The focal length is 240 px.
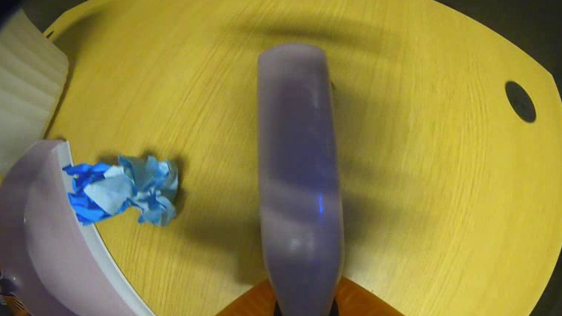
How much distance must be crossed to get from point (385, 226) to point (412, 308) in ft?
0.31

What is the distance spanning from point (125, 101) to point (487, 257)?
39.2 cm

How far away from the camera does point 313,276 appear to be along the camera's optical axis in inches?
3.66

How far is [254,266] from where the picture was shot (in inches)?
6.17

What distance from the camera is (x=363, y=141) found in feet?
0.56

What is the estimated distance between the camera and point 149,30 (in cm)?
21.1

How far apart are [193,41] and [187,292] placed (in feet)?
0.86

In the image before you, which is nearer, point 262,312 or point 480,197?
point 262,312

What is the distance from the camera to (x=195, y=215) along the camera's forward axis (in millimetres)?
166

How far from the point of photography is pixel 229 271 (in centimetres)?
15.7

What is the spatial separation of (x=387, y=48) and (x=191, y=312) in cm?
32.6

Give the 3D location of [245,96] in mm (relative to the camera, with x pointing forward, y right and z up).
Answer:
(184, -29, 56)

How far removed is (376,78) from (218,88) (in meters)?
0.13

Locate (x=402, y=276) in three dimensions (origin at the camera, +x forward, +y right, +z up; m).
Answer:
(0.149, 0.098, -0.107)

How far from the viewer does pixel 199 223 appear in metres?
0.16

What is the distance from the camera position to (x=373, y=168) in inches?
6.59

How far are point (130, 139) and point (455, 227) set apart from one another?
0.982ft

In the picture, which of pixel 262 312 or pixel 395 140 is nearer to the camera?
pixel 262 312

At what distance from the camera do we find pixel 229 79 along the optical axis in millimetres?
186

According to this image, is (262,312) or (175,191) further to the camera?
(175,191)

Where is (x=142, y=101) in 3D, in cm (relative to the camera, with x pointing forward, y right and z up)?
(18.5, -12.8, 6.2)
